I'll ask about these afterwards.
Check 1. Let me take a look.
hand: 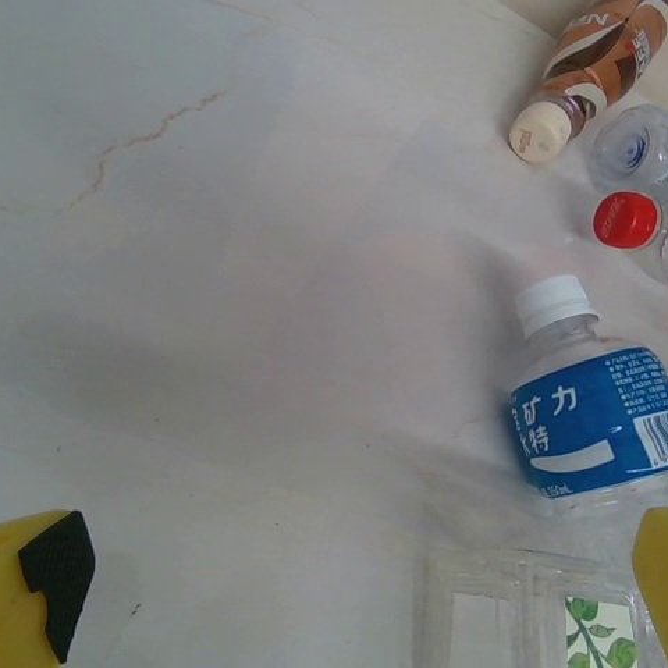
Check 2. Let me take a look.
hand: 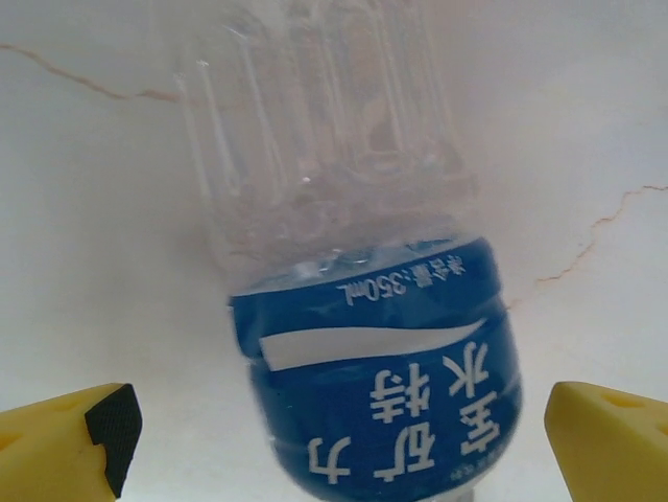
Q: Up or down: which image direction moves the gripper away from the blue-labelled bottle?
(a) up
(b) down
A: b
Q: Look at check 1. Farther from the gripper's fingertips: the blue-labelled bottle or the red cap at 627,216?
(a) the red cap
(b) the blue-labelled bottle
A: a
